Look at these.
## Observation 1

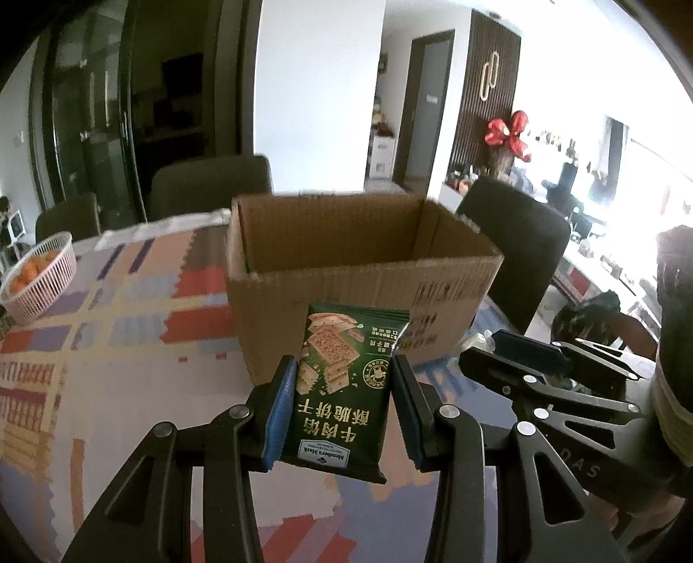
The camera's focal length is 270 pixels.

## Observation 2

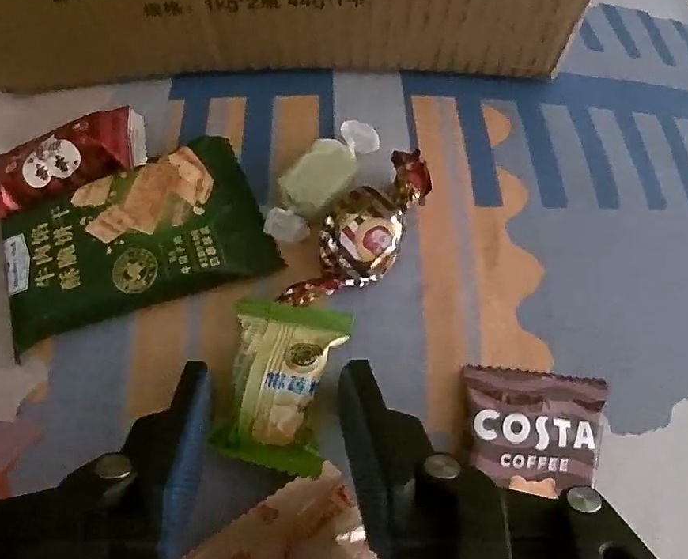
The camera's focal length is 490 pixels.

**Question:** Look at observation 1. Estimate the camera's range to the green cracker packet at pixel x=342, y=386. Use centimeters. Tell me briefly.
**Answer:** 10.5cm from the camera.

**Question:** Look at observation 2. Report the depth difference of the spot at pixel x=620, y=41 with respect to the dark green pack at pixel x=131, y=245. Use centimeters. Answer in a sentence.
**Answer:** It's 5.1cm deeper.

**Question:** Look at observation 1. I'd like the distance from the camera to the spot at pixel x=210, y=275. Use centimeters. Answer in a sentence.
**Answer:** I'd say 38.9cm.

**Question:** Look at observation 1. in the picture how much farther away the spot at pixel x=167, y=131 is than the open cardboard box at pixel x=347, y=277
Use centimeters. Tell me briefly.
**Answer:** 190.3cm, approximately.

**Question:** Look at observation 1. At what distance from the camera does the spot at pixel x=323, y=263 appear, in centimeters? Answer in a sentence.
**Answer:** The depth is 33.2cm.

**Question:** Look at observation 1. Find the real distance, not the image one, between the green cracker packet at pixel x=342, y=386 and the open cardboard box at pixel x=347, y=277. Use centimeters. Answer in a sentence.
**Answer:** It's about 8.3cm.

